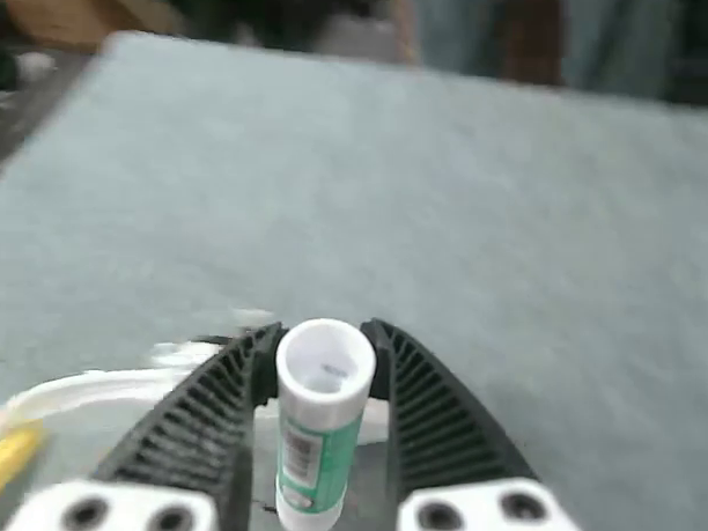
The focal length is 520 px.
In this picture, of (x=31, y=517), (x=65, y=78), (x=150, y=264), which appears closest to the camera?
(x=31, y=517)

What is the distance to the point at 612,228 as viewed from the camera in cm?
41.2

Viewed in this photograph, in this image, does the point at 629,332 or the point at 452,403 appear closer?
the point at 452,403

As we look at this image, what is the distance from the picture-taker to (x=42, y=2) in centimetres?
177.1

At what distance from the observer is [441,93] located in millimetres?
540

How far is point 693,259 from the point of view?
383 mm

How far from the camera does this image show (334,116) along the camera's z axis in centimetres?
56.4

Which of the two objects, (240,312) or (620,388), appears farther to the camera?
(240,312)

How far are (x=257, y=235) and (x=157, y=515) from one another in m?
0.442

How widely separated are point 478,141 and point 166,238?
0.322m

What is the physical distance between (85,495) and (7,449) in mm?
203

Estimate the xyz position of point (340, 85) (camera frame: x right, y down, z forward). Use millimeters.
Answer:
(-15, -203, 588)

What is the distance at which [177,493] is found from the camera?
2.94 inches

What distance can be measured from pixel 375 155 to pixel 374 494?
308mm

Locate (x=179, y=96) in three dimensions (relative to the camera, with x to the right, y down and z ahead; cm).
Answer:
(-21.8, -21.1, 65.6)

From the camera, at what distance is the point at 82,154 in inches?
25.41

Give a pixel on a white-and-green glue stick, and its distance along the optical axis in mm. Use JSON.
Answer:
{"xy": [321, 418], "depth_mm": 119}

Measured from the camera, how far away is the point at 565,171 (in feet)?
1.480
